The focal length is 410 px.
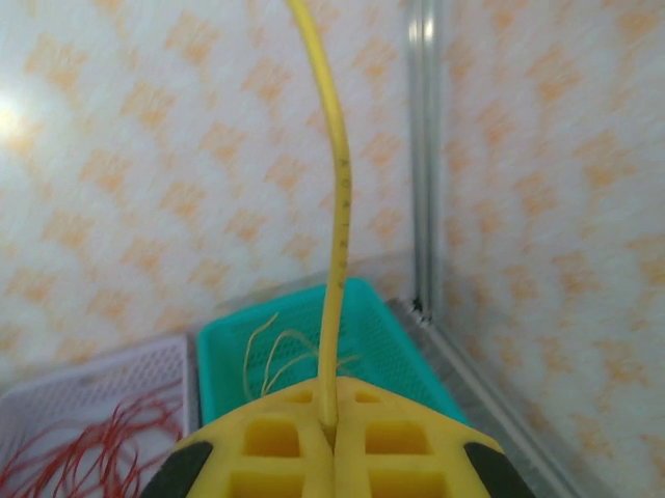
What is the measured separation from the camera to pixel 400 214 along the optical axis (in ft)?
2.18

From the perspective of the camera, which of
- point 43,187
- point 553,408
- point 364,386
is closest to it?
point 364,386

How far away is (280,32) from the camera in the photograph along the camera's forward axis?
0.48m

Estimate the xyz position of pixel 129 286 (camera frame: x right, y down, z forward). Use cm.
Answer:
(-29.3, 5.8, 57.0)

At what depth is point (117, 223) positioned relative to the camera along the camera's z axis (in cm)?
52.3

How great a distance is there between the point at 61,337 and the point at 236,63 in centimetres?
45.0

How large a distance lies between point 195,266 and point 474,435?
22.44 inches

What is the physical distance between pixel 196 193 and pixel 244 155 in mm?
82

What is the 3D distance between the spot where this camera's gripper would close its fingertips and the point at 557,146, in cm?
38.5

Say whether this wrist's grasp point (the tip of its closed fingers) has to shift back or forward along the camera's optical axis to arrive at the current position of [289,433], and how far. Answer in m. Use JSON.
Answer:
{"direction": "back", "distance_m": 0.022}

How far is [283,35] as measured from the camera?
1.569 feet

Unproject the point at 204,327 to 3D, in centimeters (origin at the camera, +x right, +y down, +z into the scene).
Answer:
(-19.2, 11.8, 58.6)

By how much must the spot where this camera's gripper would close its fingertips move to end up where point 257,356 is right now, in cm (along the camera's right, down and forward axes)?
(-12.4, 13.7, 53.5)

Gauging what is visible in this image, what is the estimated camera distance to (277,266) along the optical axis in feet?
2.09

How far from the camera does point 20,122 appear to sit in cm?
43.6

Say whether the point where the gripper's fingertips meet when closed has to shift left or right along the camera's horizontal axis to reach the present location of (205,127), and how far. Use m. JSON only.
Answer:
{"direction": "left", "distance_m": 0.163}

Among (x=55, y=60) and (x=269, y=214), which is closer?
(x=55, y=60)

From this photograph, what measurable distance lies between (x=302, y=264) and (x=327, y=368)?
1.890 ft

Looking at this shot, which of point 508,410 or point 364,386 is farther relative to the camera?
point 508,410

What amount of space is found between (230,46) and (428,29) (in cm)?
24.2

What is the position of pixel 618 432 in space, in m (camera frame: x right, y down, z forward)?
(0.292, 0.194, 0.417)

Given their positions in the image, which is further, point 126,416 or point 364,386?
point 126,416

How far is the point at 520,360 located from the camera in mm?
551

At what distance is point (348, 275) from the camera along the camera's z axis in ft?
2.27

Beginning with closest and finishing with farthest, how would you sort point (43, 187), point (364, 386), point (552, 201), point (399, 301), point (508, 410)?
point (364, 386)
point (552, 201)
point (43, 187)
point (508, 410)
point (399, 301)

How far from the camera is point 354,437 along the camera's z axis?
65 millimetres

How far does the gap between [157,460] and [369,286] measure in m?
0.37
